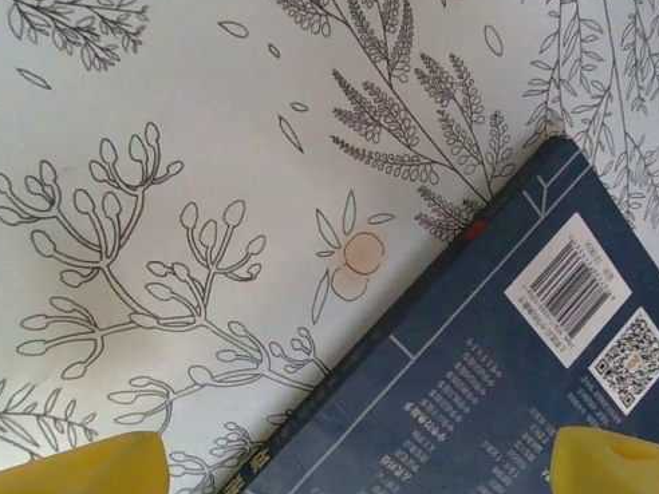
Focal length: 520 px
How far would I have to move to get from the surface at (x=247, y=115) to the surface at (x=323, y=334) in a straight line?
roughly 2.1 inches
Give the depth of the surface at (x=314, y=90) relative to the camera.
roughly 4.6 inches
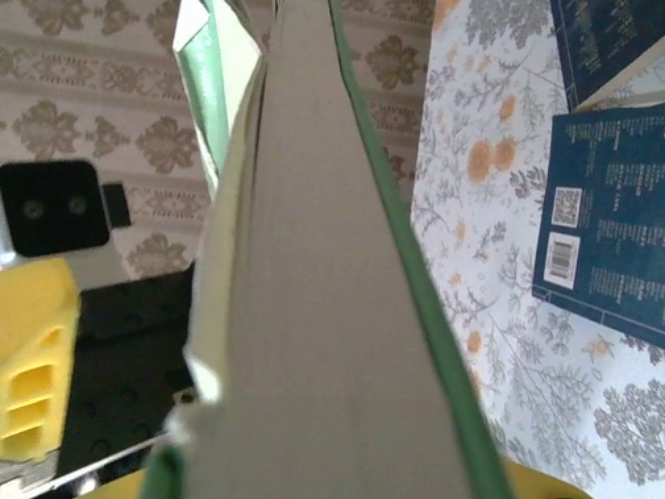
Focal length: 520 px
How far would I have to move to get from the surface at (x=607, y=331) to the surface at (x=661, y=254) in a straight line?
roughly 2.5 inches
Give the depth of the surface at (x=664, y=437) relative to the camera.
roughly 10.6 inches
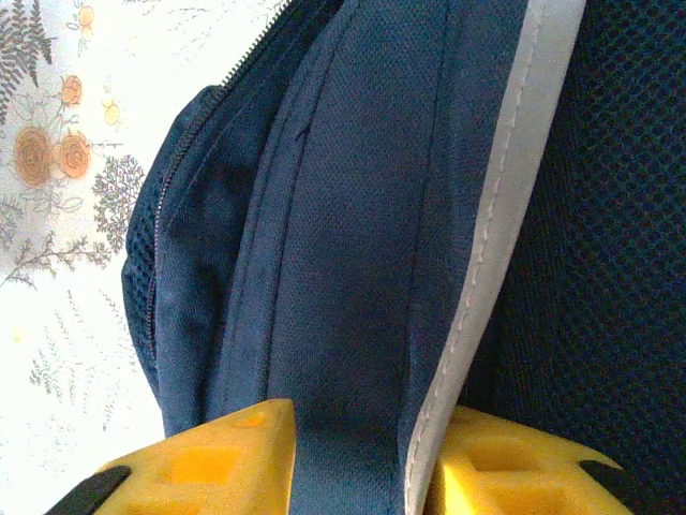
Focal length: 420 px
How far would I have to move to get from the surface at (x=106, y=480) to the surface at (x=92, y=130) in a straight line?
roughly 10.0 inches
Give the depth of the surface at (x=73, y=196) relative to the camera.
roughly 10.5 inches
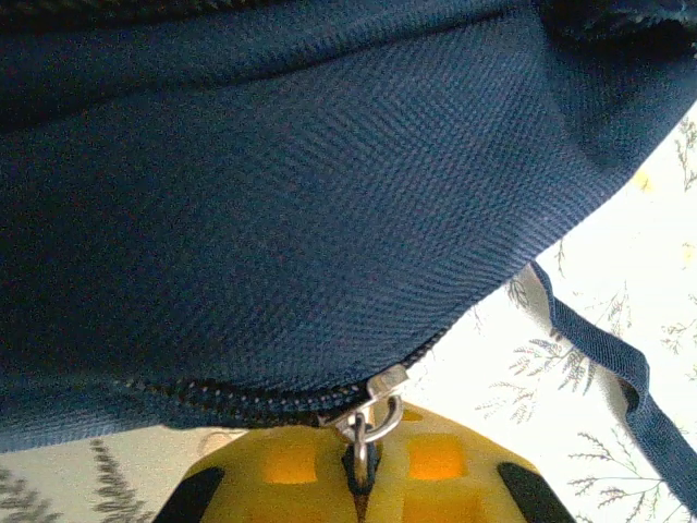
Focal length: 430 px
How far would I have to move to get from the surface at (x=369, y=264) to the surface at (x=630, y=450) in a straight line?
roughly 7.0 inches
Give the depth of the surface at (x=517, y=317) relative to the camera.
roughly 6.7 inches
